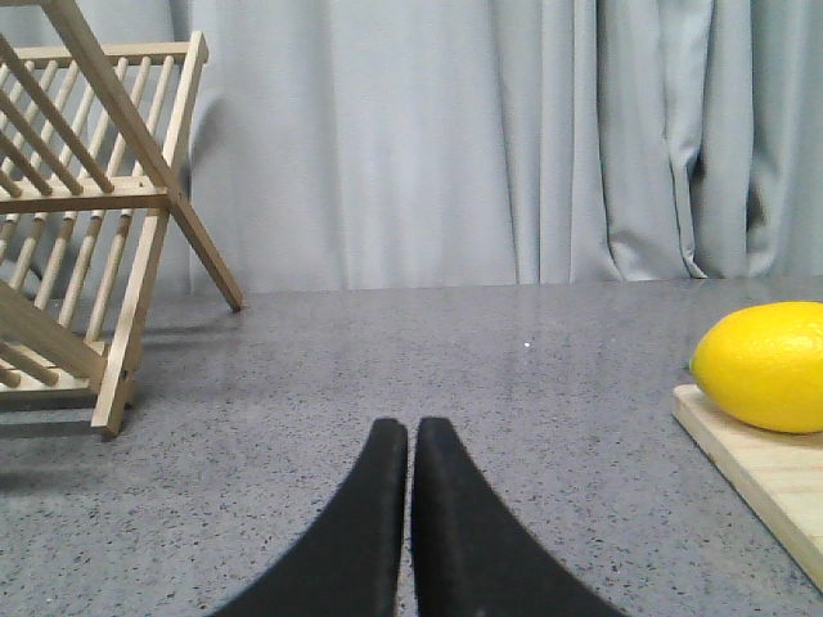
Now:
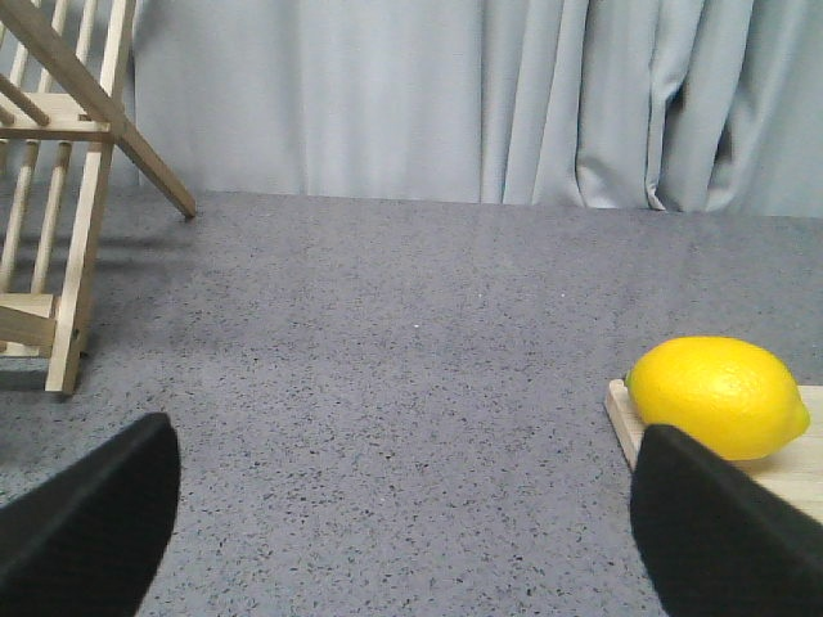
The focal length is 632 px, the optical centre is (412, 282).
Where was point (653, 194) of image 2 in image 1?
[692, 261]
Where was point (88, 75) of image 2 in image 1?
[153, 142]
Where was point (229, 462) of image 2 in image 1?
[275, 477]
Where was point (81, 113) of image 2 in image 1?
[142, 181]
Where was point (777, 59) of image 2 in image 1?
[787, 121]
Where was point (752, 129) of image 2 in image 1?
[779, 189]
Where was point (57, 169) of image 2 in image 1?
[117, 236]
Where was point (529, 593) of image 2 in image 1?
[614, 569]
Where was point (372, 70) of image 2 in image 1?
[404, 166]
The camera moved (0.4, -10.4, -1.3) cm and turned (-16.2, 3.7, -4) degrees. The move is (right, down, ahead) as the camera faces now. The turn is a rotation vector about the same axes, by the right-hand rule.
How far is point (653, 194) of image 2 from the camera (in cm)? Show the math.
Same point in image 1: (692, 261)
Lens distortion: small
With the camera's turn undone = (692, 261) rotated by (16.2, -3.7, 4) degrees = (663, 98)
Shift in y = 98 − 194 = -96 px
Pixels from centre = 98 − 282 = -184 px
Depth = (focal length × move down − pixels from centre × move ahead) / shift = (632 × (-10.4) − (-184) × (-1.3)) / (-96) = (-6572.8 − 239.2) / (-96) = -6812 / (-96) = 71.0 cm
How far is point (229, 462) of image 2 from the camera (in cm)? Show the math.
Same point in image 1: (275, 477)
Lens distortion: small
With the camera's turn undone = (275, 477) rotated by (16.2, -3.7, 4) degrees = (231, 283)
Shift in y = 283 − 462 = -179 px
Pixels from centre = 283 − 282 = 1 px
Depth = (focal length × move down − pixels from centre × move ahead) / shift = (632 × (-10.4) − 1 × (-1.3)) / (-179) = (-6572.8 − (-1.3)) / (-179) = -6571.5 / (-179) = 36.7 cm
